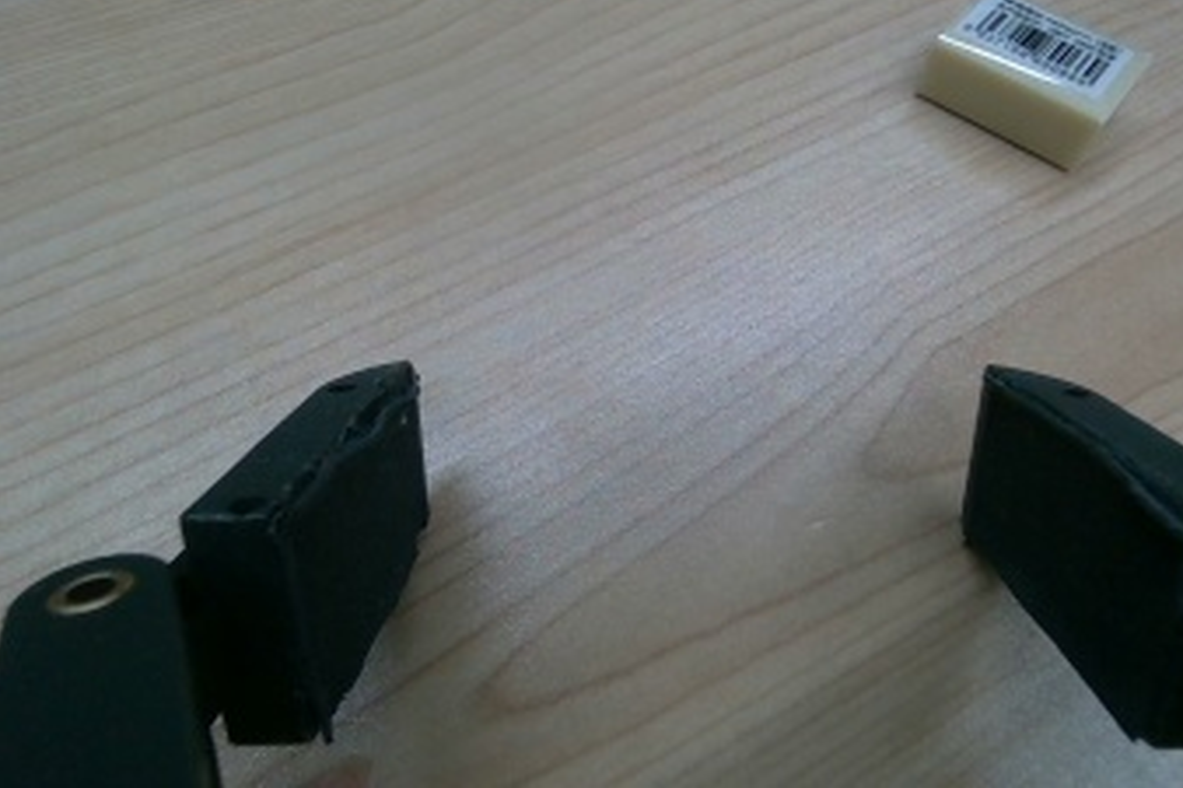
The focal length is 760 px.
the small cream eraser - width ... 22 millimeters
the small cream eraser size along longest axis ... 32 millimeters
